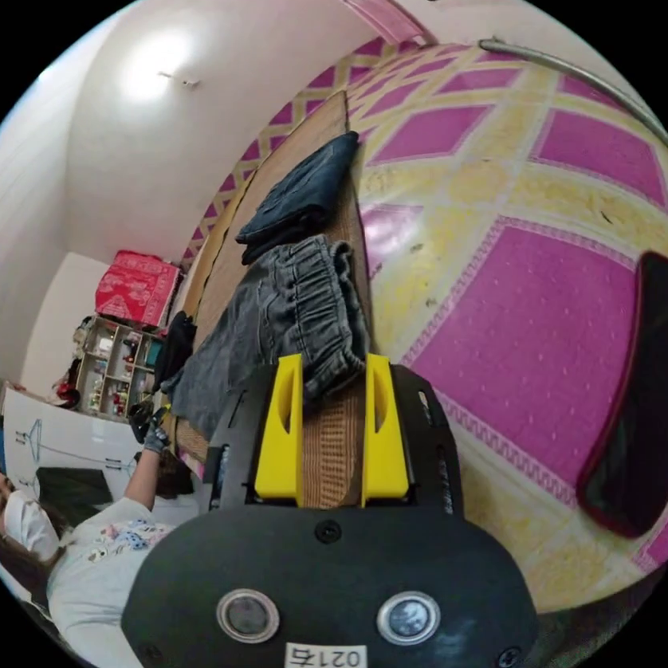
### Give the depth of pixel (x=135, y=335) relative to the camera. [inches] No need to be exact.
approx. 98 inches

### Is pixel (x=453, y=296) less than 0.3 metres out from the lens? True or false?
true

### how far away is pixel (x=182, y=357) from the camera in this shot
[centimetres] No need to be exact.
approx. 92 centimetres

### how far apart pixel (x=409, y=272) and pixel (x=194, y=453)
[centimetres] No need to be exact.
approx. 77 centimetres

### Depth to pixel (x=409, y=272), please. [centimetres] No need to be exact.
approx. 24 centimetres

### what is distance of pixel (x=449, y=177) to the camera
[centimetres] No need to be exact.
approx. 23 centimetres

